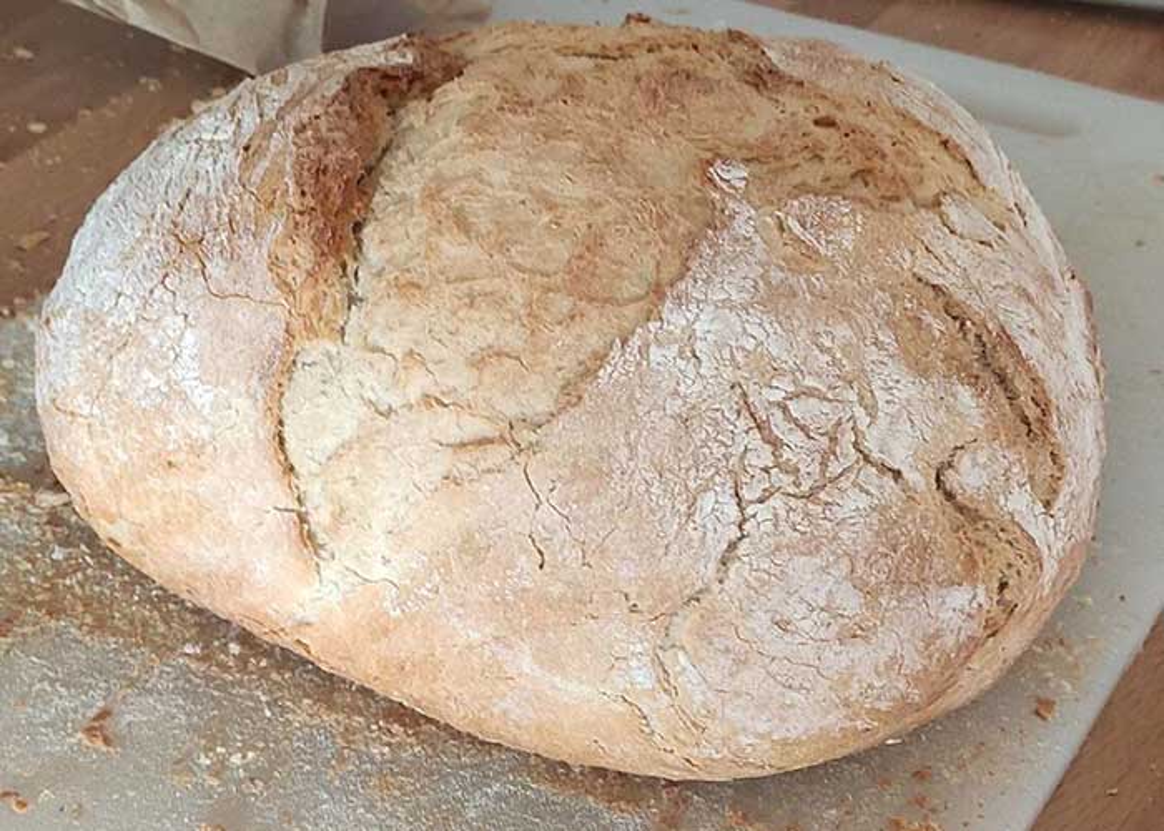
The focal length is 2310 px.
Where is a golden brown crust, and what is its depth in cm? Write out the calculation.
Pixel: (596, 386)
Edges: (47, 319), (1094, 452)
Apparent size = sqrt((1094 - 47)^2 + (452 - 319)^2) = 1055 px
Physical size: about 26.0 cm
Depth = focal length * physical size / apparent size = 2310 * 26.0 / 1055 = 56.9 cm
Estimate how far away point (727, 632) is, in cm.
54.8
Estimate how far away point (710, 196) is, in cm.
58.1
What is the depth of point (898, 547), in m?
0.55
